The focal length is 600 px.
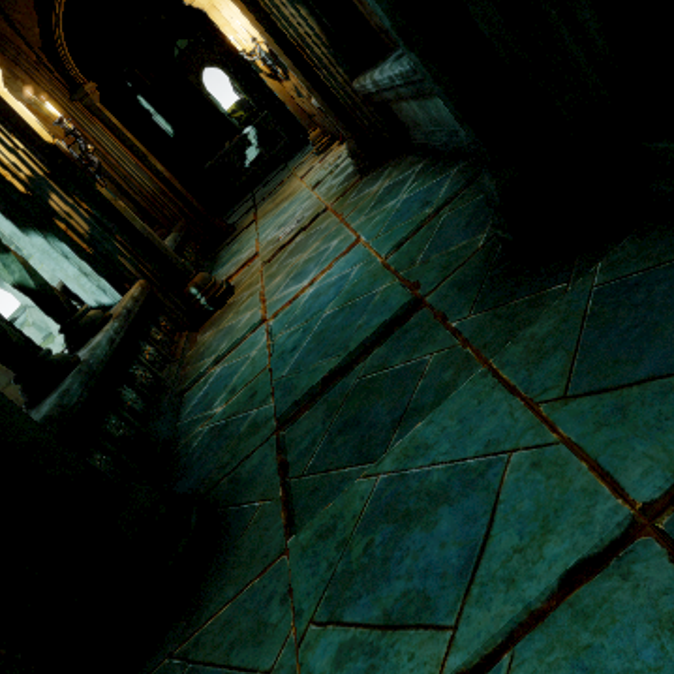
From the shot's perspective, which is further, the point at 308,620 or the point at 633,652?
the point at 308,620

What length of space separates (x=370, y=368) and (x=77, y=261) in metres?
3.82

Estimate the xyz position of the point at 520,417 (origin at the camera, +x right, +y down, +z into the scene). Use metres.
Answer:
(0.57, 0.24, 1.84)

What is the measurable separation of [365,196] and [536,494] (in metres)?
4.44

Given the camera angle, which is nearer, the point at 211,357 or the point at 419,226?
the point at 419,226

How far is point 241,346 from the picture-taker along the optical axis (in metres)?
4.83

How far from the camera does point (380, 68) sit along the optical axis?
4.58 metres

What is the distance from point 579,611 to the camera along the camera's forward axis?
52.7 inches

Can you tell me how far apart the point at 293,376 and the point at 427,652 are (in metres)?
2.04

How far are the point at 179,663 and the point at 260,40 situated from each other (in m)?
9.05

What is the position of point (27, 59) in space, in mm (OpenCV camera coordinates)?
(-4557, -4139, 8827)

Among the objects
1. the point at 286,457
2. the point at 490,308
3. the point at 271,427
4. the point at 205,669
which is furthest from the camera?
the point at 271,427

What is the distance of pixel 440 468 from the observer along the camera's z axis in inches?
76.9

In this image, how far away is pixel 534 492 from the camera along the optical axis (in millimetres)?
1602

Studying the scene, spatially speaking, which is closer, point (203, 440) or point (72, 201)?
point (203, 440)

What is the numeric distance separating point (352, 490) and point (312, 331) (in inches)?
65.2

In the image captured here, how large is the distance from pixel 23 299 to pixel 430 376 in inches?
1154

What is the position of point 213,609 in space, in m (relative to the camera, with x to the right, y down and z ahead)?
(-0.45, 1.00, 2.41)

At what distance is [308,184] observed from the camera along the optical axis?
8.53 meters

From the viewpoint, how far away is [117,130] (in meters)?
9.59

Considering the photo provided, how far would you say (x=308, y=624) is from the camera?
1.90 metres

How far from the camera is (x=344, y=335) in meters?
3.34

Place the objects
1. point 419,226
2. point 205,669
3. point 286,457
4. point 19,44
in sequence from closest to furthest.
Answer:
point 205,669 < point 286,457 < point 419,226 < point 19,44
